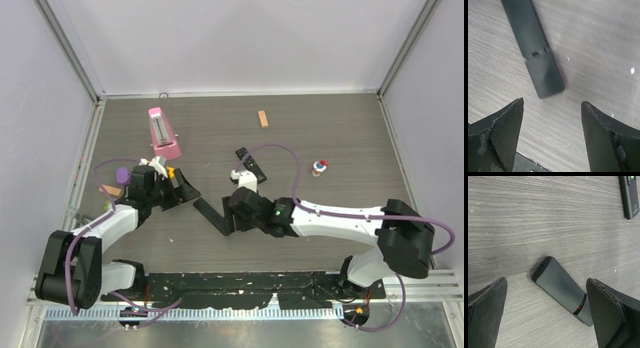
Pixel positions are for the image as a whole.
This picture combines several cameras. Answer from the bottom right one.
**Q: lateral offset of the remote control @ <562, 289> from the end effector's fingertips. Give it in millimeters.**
Right by 16 mm

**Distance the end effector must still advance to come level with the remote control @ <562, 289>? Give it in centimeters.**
About 2.2 cm

